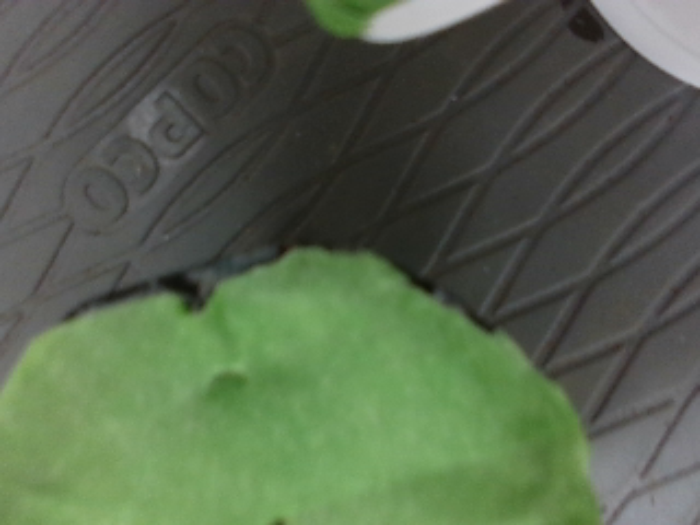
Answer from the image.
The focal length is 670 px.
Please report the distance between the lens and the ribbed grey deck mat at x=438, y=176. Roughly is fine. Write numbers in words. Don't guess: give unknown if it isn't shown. ninety-three millimetres
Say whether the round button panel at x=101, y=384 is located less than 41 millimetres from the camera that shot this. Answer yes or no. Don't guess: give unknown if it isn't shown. unknown
